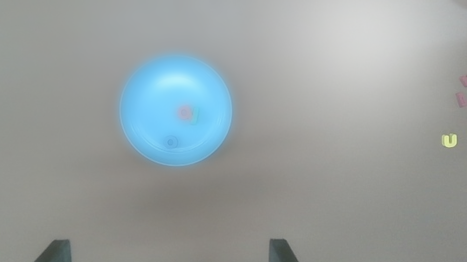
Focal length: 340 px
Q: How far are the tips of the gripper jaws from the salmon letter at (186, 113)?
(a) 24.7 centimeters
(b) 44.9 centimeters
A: (b) 44.9 centimeters
